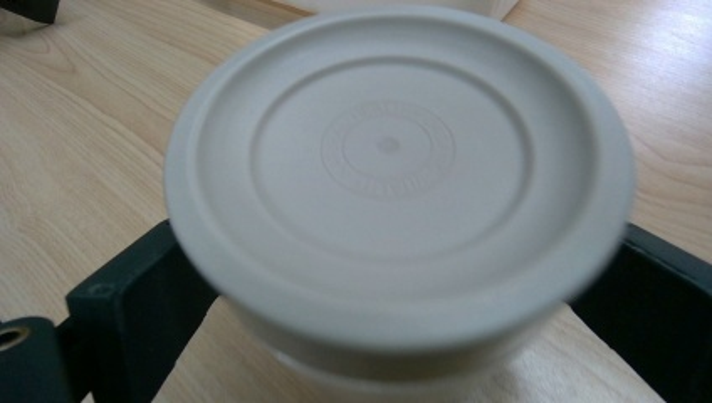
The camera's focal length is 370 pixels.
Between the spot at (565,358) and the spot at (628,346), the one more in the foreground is the spot at (628,346).
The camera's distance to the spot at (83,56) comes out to 24.5cm.
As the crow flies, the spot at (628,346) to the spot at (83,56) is 32.1cm.
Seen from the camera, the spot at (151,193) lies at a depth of 17.0cm.
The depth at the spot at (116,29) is 26.3cm.
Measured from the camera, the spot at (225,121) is 7.2cm away.
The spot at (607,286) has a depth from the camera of 7.5cm.
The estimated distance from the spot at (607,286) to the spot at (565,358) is 5.8cm.
